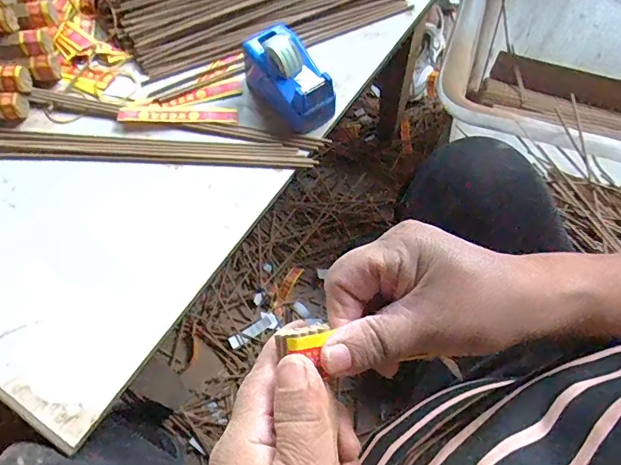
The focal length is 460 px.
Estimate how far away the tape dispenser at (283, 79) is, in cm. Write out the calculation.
Endpoints: (252, 37), (322, 125)
True size ≈ 11.1 cm
Size in the image = √((322 - 252)² + (125 - 37)²) = 112 px
Depth = focal length · true size / size in the image = 460 · 11.1 / 112 = 45.6 cm
